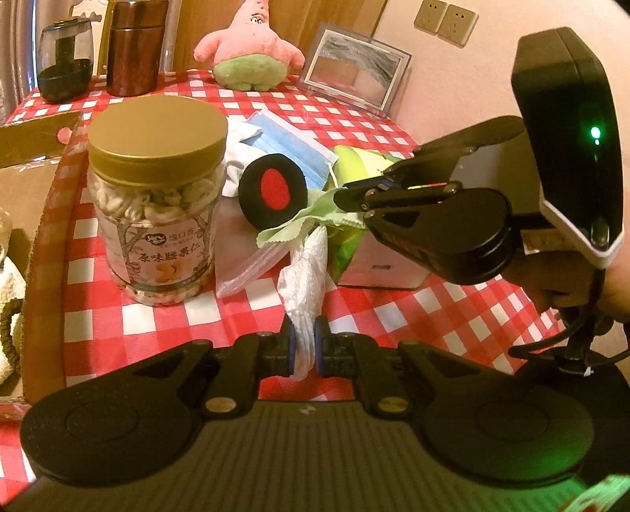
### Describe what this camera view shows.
A black gripper pinches a crumpled white tissue over a cluttered table with a checkered cloth, while a second hand-held gripper reaches in from the right.

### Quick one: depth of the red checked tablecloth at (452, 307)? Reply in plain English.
I'd estimate 29.2 cm.

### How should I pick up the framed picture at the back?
Grip it by the frame's edge, gently.

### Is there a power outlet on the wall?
Yes, at the upper right.

